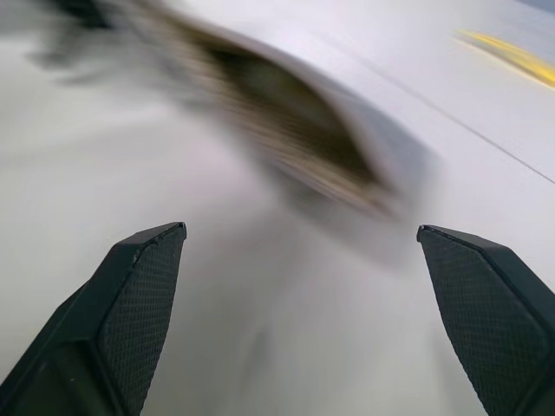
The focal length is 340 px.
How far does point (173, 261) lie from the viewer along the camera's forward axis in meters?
0.093

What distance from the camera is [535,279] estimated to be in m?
0.067

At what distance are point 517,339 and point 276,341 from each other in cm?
10.0

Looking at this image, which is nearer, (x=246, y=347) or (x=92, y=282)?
(x=92, y=282)

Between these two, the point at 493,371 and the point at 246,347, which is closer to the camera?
the point at 493,371

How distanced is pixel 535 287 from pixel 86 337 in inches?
3.21

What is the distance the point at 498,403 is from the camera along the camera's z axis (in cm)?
6.7

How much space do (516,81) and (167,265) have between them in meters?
0.473

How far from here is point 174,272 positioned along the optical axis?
0.095m

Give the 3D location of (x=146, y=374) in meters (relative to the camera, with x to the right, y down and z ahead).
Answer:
(-0.027, 0.036, 0.073)

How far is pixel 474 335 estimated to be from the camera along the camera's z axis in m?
0.076

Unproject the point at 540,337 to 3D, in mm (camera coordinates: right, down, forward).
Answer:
(47, 23, 59)

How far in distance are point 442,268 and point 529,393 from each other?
34 mm

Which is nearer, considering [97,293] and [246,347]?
[97,293]

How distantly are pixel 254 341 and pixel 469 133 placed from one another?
28.4cm

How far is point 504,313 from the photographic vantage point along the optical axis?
0.217ft

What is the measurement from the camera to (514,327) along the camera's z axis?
64 millimetres

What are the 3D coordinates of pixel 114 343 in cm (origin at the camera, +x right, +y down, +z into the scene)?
(-2.8, 2.4, 6.1)

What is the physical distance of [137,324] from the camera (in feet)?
0.225

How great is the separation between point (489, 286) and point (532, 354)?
15 millimetres

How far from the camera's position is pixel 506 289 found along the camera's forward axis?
0.066 m
